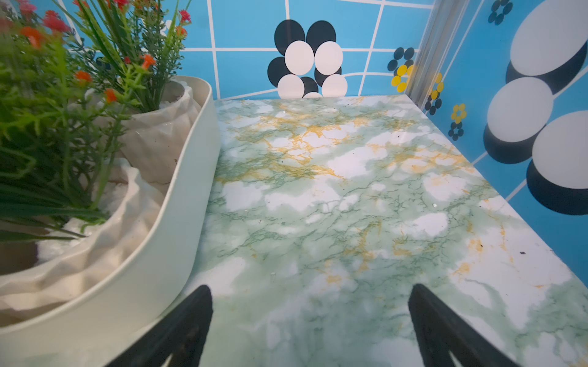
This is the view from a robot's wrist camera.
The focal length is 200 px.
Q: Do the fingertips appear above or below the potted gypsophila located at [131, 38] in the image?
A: Below
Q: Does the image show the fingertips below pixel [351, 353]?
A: No
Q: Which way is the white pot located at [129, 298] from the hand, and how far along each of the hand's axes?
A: Left by 9.9 cm, down by 1.9 cm, forward by 1.1 cm
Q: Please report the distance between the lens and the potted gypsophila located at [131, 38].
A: 17.7 cm
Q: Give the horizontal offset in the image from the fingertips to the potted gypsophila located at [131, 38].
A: Left by 15.3 cm
